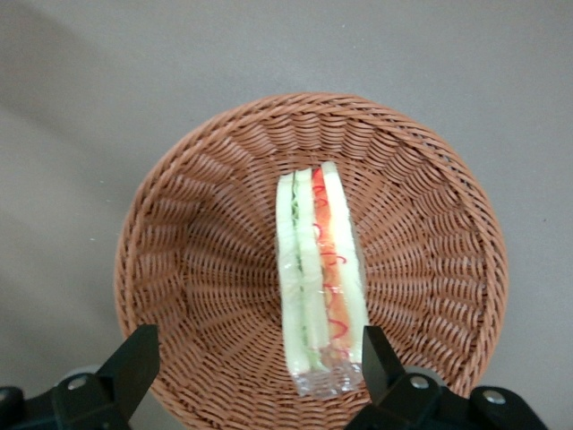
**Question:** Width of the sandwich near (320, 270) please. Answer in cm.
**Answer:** 5.1 cm

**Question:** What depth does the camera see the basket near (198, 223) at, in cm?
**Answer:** 29.8 cm

